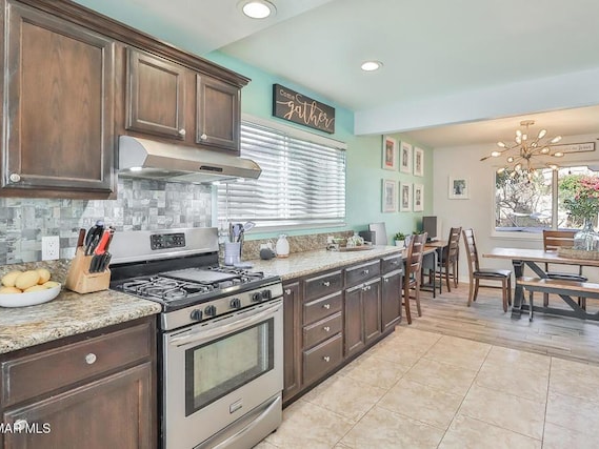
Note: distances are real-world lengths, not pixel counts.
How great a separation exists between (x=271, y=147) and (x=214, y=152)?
1.07 meters

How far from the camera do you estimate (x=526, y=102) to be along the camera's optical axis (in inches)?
128

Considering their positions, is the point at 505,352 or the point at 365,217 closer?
the point at 505,352

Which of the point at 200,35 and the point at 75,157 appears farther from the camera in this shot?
the point at 200,35

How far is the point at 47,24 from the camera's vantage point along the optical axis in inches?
60.9

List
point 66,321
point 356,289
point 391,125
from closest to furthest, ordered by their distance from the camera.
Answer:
point 66,321
point 356,289
point 391,125

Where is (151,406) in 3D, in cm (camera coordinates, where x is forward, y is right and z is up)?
(152, -62, -77)

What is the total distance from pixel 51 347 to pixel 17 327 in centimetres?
14

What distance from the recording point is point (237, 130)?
2.41m

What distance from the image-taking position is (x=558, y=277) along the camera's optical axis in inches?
174

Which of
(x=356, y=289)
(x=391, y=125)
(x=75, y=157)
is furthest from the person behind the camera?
(x=391, y=125)

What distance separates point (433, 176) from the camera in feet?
22.3

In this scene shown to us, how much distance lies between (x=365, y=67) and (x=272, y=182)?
1261mm

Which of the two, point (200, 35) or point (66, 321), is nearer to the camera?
point (66, 321)

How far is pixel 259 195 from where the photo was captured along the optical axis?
3.05 m

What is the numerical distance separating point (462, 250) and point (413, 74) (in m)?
4.51

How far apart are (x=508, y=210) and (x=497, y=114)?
3.32 metres

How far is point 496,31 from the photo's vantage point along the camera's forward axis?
7.74ft

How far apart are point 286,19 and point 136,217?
1505 mm

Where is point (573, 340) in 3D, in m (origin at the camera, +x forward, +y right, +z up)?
(3.51, 2.77, -1.17)

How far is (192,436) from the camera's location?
164 cm

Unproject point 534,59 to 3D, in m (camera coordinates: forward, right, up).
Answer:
(2.78, 1.87, 1.32)

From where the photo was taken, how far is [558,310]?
160 inches
